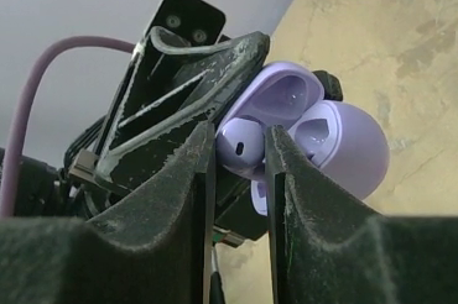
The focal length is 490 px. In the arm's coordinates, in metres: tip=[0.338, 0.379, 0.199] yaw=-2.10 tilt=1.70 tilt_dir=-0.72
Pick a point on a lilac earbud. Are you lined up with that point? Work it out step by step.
Lilac earbud: at (241, 136)
Going straight down, the gripper lands at: (242, 133)
Offset right in the image ≈ 0.003 m
Offset up in the image ≈ -0.004 m
Image right, in the arm's axes = (cos(yaw), sin(yaw)) = (cos(-2.10), sin(-2.10)) = (-0.505, -0.863)
Image up, in the arm's axes = (-sin(yaw), cos(yaw)) = (0.863, -0.505)
Move = offset right · image right + offset up · image up = 0.003 · (-0.505, -0.863) + (-0.004) · (0.863, -0.505) = (-0.005, -0.001) m
Goal = tip + move = (0.338, 0.379) + (-0.005, -0.001) = (0.333, 0.378) m
Length of the move = √((-0.005)² + (-0.001)²) = 0.005 m
Lined up (within 0.02 m)? 0.005 < 0.02, so yes
